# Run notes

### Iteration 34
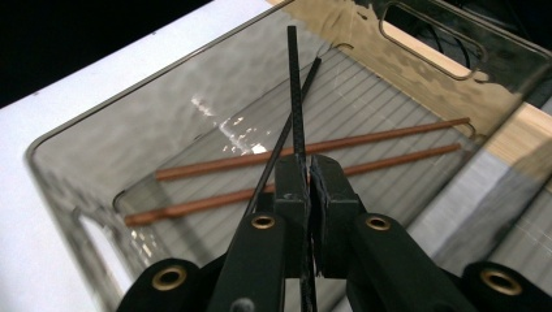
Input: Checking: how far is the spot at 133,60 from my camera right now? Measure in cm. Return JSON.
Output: {"value_cm": 28.4}
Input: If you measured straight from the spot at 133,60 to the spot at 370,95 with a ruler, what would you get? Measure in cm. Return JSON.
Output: {"value_cm": 23.4}

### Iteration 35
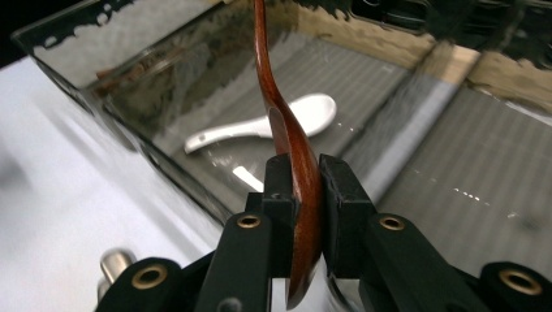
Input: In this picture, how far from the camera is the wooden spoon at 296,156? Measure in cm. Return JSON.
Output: {"value_cm": 9.4}
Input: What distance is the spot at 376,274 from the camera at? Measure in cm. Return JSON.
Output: {"value_cm": 6.5}
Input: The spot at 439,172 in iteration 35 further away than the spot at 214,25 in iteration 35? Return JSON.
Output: {"value": false}
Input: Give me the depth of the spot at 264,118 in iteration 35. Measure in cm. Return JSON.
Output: {"value_cm": 24.9}
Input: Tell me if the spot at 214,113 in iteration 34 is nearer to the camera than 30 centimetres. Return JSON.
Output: {"value": true}
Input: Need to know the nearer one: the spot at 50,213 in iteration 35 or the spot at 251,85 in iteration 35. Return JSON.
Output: {"value": "spot at 50,213 in iteration 35"}
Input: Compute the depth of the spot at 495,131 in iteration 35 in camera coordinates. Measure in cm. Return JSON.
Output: {"value_cm": 23.1}
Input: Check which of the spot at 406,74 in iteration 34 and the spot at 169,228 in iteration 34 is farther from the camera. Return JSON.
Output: {"value": "spot at 406,74 in iteration 34"}
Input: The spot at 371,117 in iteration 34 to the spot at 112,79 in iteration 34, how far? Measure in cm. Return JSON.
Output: {"value_cm": 24.5}
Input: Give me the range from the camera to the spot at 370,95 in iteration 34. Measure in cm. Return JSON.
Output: {"value_cm": 24.7}
